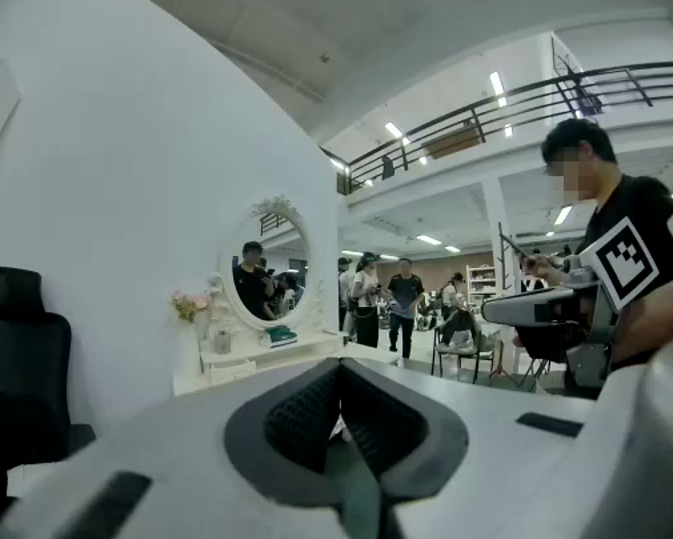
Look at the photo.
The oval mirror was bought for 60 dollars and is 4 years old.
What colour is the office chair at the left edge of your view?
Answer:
Black.
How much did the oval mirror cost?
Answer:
60 dollars.
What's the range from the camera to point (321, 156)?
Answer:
4.5 ft
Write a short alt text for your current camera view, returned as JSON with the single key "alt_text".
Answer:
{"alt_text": "Wide-angle view past a black gripper into a bright indoor space with an oval mirror, several people and an upper railing."}
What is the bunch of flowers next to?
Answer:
The flowers are next to the ornate oval mirror, on its left.
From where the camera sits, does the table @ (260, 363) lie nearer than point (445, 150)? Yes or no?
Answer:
yes
